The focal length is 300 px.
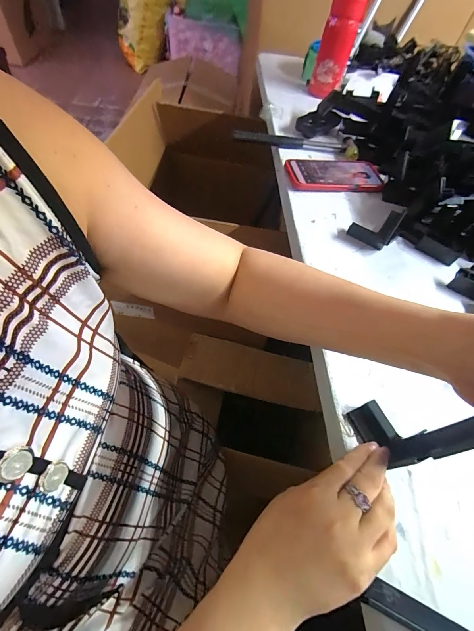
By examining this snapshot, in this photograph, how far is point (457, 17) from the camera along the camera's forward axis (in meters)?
0.936

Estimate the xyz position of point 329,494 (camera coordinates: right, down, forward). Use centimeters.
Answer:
(6.7, 12.9, 21.6)

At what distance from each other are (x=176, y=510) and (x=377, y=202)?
0.570 m

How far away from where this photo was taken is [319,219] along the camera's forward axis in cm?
45.9

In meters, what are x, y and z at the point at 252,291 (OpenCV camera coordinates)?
(0.015, -0.024, 0.295)

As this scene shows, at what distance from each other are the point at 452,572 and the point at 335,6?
92.7 cm

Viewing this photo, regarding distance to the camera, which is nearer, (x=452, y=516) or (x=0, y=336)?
(x=0, y=336)

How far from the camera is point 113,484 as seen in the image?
1.020ft

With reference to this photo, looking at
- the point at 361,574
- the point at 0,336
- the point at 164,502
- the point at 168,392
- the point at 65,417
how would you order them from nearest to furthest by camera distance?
the point at 0,336 < the point at 361,574 < the point at 65,417 < the point at 164,502 < the point at 168,392

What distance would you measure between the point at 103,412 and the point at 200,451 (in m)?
0.273

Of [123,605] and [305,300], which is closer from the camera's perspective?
[305,300]

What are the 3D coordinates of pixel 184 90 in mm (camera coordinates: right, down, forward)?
(-225, -963, 1279)

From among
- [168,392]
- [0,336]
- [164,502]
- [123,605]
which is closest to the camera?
[0,336]

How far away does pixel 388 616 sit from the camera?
211 mm

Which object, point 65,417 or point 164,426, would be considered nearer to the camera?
point 65,417

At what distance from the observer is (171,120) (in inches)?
38.84

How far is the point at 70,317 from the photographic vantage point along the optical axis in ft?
0.750

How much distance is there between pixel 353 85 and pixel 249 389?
2.719 ft

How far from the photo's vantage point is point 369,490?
0.720 ft

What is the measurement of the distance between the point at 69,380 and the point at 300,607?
224mm

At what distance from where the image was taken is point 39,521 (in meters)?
0.212

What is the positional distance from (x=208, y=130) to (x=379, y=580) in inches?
43.08

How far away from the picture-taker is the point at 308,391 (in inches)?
28.44
